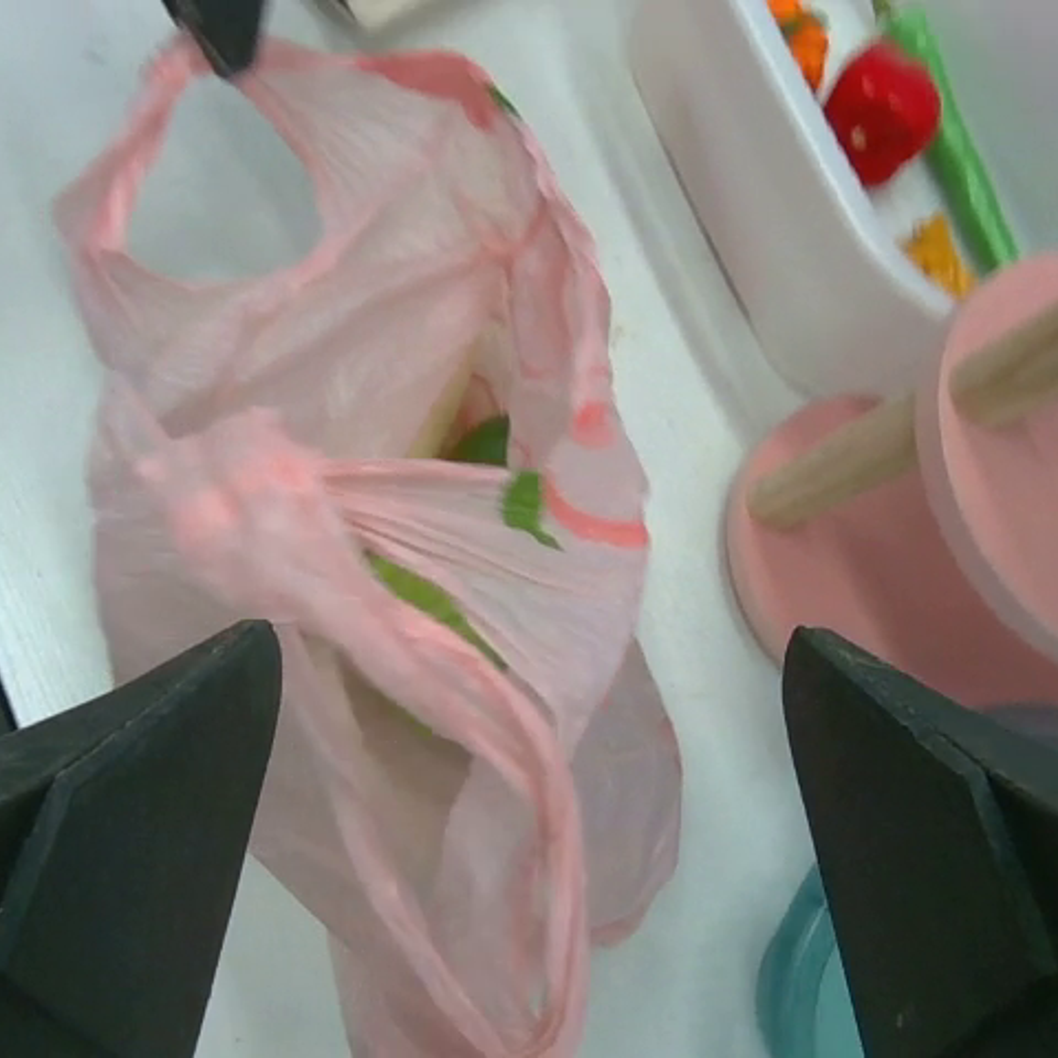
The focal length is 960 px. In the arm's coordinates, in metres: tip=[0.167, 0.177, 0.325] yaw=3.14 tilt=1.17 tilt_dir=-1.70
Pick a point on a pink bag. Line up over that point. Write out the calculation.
Pink bag: at (552, 776)
Spot straight below the gripper: (464, 683)
Offset right in the image ≈ 0.019 m
Offset up in the image ≈ -0.018 m
Image right, in the arm's axes = (cos(yaw), sin(yaw)) = (cos(3.14), sin(3.14)) = (-1.000, 0.002)
Image up, in the arm's axes = (-sin(yaw), cos(yaw)) = (-0.002, -1.000)
Move = offset right × image right + offset up × image up = 0.019 × (-1.000, 0.002) + (-0.018) × (-0.002, -1.000) = (-0.019, 0.018) m
Goal = tip + move = (0.167, 0.177) + (-0.019, 0.018) = (0.148, 0.195) m
Length of the move = √((-0.019)² + 0.018²) = 0.026 m
Already lined up (within 0.02 m)? 0.026 ≥ 0.02, so no
